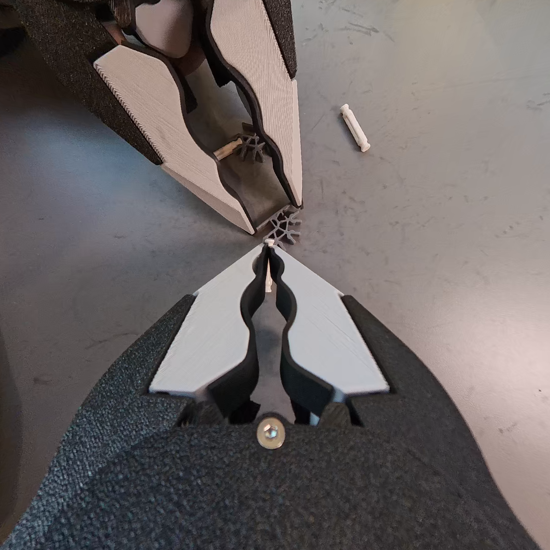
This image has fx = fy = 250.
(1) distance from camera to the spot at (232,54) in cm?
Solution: approximately 10.4 cm
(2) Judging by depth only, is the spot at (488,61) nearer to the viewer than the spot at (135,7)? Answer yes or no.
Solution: no
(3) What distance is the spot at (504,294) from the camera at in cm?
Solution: approximately 15.8 cm
